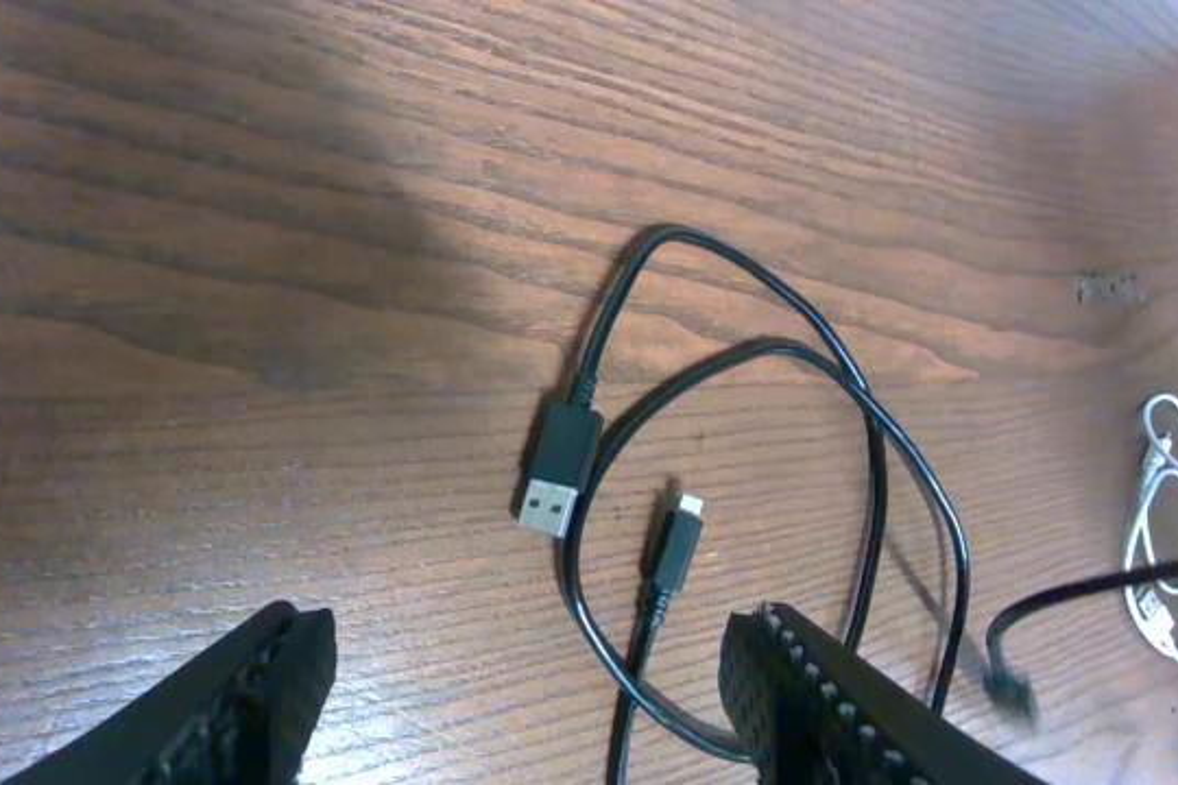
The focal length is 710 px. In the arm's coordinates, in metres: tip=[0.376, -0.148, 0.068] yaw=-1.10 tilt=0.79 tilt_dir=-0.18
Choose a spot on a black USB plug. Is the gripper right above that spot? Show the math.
Black USB plug: pixel (561, 459)
Going straight down, the gripper lands at: (349, 583)
Error right in the image ≈ 0.051 m
Error up in the image ≈ 0.030 m
Image right, in the arm's axes = (cos(yaw), sin(yaw)) = (cos(-1.10), sin(-1.10)) = (0.454, -0.891)
Image up, in the arm's axes = (-sin(yaw), cos(yaw)) = (0.891, 0.454)
Move = error right × image right + error up × image up = 0.051 × (0.454, -0.891) + 0.030 × (0.891, 0.454) = (0.050, -0.032) m
New position = tip + move = (0.376, -0.148) + (0.050, -0.032) = (0.426, -0.180) m
Distance to move = √(0.050² + (-0.032)²) = 0.059 m
Lined up (within 0.02 m)? 0.059 ≥ 0.02, so no
